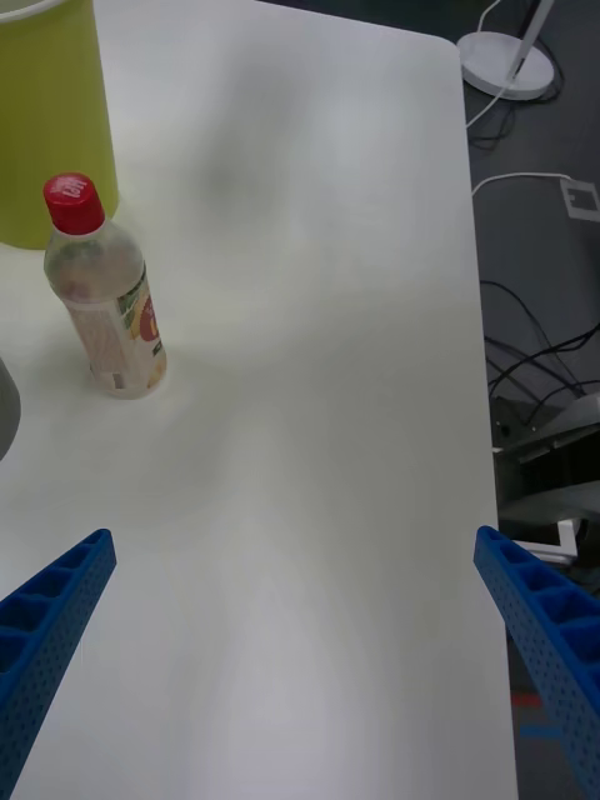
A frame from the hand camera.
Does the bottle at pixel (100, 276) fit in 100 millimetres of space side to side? yes
